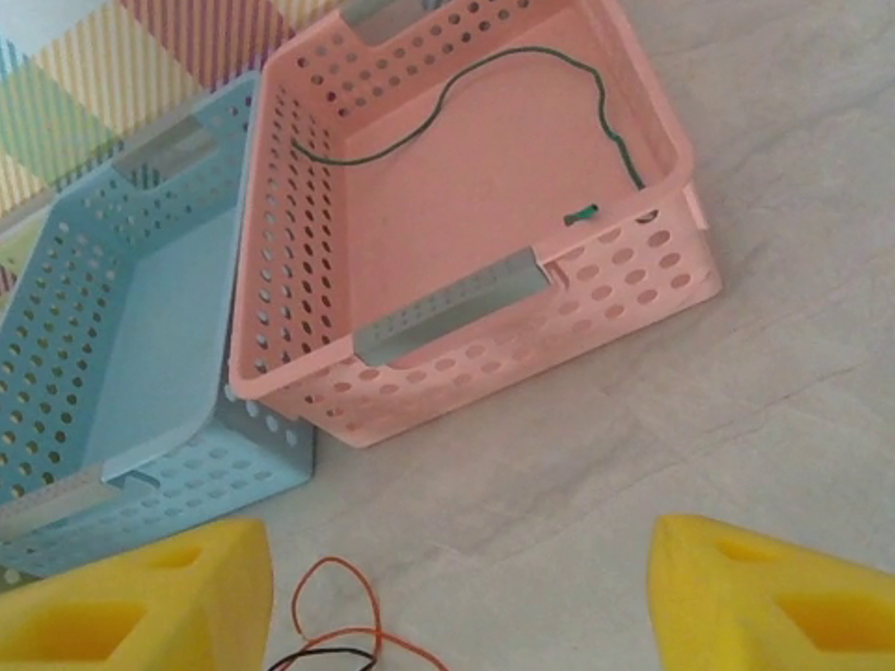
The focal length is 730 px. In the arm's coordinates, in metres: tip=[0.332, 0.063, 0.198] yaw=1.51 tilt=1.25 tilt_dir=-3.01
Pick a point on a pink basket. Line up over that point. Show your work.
Pink basket: pixel (454, 305)
Where the gripper would land: below the image
Gap right in the image ~ -0.056 m
Gap up in the image ~ 0.139 m
Image right, in the arm's axes = (cos(yaw), sin(yaw)) = (cos(1.51), sin(1.51)) = (0.061, 0.998)
Image up, in the arm's axes = (-sin(yaw), cos(yaw)) = (-0.998, 0.061)
Move = gap right * image right + gap up * image up = -0.056 * (0.061, 0.998) + 0.139 * (-0.998, 0.061) = (-0.142, -0.047) m
New position = tip + move = (0.332, 0.063) + (-0.142, -0.047) = (0.190, 0.016) m
Length of the move = sqrt((-0.142)**2 + (-0.047)**2) = 0.150 m
Already lined up (within 0.02 m)? 0.150 >= 0.02, so no
